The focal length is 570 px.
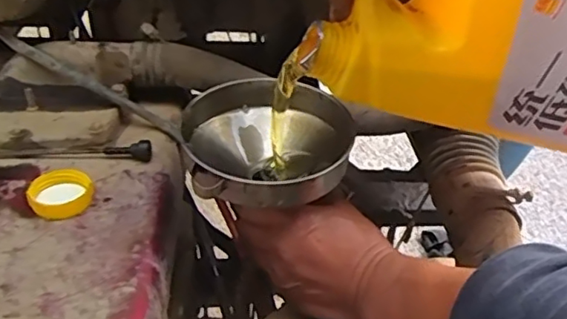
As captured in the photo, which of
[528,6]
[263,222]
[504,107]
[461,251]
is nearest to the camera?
[528,6]

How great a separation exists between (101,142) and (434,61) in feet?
0.969

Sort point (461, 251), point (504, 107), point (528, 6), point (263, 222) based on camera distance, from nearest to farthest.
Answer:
point (528, 6) → point (504, 107) → point (263, 222) → point (461, 251)

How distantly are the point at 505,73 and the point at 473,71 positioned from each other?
0.072ft

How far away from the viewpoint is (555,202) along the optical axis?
5.405ft

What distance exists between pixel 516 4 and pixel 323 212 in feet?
0.660

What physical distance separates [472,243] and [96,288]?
1.040 ft

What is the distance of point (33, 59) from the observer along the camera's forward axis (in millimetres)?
530

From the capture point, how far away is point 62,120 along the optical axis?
521mm

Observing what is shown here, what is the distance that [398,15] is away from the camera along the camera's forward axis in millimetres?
387

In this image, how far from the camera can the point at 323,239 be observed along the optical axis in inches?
17.35

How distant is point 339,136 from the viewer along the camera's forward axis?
1.513 feet

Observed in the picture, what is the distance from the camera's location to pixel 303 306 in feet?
1.517

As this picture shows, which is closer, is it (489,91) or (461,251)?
(489,91)

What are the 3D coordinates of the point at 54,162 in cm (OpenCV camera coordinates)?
(-19.6, 0.3, 49.2)

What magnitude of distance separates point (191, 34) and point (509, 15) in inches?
36.01

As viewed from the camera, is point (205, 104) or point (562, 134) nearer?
point (562, 134)

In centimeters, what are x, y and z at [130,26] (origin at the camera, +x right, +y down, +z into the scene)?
(-33.6, -29.3, 126.3)

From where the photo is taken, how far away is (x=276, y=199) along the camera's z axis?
41.7 cm

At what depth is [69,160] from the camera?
1.621 feet

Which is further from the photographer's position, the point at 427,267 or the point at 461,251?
the point at 461,251

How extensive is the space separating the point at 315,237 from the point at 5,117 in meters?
0.301

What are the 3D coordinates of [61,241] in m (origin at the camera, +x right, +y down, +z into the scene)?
(-0.163, 0.060, 0.422)
